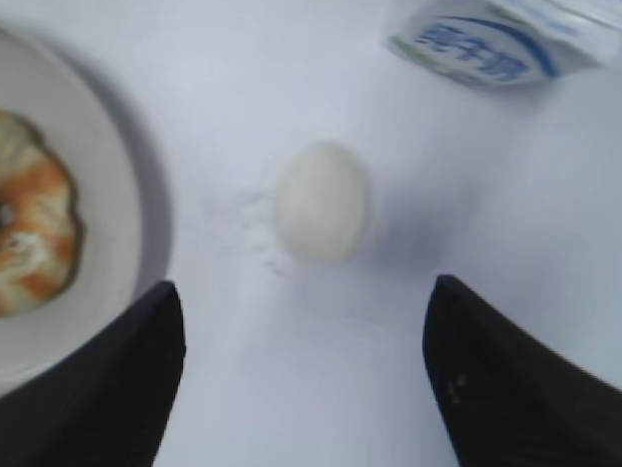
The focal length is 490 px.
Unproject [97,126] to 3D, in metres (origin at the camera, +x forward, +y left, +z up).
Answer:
(0.252, 0.109, 0.055)

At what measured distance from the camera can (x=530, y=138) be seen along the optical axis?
0.247 m

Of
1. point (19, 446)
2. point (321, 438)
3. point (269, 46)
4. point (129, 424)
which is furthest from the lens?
point (321, 438)

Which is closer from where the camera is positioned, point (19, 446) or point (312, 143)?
point (19, 446)

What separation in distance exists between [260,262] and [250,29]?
4.72 inches

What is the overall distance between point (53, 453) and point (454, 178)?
226 millimetres

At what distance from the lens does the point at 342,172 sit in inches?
10.03

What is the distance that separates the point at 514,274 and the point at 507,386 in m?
0.199

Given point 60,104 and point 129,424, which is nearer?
point 129,424

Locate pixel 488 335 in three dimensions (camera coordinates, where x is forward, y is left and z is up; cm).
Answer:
(9.1, -3.2, -1.8)

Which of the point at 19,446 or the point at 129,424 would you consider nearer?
the point at 19,446

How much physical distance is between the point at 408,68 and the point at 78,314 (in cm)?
22.0

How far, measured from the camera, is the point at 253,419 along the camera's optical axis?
0.292 meters

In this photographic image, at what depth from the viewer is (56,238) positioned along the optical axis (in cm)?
24.9

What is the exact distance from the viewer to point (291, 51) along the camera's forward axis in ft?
0.796

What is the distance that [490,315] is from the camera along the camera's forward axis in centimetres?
9.8

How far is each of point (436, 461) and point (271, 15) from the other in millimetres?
262

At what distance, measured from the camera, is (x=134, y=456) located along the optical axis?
0.092 m

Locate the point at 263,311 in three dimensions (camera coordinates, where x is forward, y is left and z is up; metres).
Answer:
(0.276, 0.026, -0.043)

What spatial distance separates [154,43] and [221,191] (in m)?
0.081

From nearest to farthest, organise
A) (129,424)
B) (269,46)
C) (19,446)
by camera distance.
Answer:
(19,446) < (129,424) < (269,46)

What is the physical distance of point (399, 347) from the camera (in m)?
0.277

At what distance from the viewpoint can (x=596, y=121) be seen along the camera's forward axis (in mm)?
243
